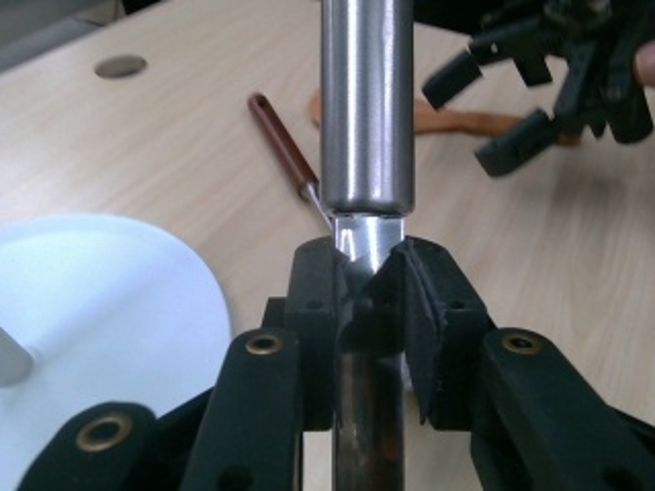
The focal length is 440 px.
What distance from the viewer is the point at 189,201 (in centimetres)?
30.2

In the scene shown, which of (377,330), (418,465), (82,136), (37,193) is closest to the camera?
(377,330)

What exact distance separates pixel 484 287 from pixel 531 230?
0.064 metres

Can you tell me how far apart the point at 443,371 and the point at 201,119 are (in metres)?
0.345

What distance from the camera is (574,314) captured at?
0.816ft

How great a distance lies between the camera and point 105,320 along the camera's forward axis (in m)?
0.226

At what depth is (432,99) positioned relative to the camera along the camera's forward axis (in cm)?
31.7

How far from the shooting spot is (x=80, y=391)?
0.201m

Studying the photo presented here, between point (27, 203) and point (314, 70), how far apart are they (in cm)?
27.3

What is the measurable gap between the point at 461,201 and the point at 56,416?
264mm

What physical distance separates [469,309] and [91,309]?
0.217m

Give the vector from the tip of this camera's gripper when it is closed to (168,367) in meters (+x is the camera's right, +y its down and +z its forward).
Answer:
(-0.085, 0.051, 0.097)

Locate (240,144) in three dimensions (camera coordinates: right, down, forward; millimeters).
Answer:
(-68, -80, 348)

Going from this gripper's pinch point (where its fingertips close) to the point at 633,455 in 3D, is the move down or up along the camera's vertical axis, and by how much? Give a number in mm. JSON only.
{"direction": "down", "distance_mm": 17}

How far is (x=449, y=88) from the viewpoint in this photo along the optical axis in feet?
1.029

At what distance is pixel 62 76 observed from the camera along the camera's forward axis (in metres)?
0.413

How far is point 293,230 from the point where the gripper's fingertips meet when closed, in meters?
0.177

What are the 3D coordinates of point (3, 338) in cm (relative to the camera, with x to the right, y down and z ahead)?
(-14.3, 4.1, 19.2)

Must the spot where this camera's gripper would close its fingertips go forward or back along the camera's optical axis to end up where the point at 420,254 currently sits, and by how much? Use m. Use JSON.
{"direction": "back", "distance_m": 0.018}

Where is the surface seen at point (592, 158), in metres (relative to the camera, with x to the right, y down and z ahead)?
(0.209, -0.069, 0.348)

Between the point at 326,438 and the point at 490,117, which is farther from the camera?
the point at 490,117

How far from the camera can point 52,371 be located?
8.15 inches

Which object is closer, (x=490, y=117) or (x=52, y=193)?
(x=52, y=193)

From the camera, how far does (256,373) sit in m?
0.063

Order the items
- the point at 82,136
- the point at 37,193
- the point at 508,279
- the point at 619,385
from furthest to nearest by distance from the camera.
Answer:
the point at 82,136
the point at 37,193
the point at 508,279
the point at 619,385

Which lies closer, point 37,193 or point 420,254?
point 420,254

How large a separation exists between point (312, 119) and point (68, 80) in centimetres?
23.7
